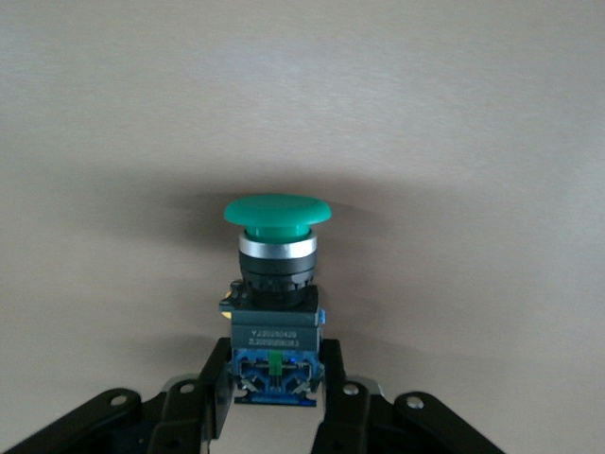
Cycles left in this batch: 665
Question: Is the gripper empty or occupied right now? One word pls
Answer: Occupied

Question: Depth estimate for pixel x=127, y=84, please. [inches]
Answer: 5.7 inches

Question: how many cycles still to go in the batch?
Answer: 665 cycles

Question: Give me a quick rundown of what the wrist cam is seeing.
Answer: Two black gripper fingers come in from the bottom of the frame, with a push button switch between them. The switch has a green mushroom head, a silver collar and a dark body with a blue lower part. Behind it is a plain greyish surface with soft shadows.

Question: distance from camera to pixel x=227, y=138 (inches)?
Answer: 5.9 inches

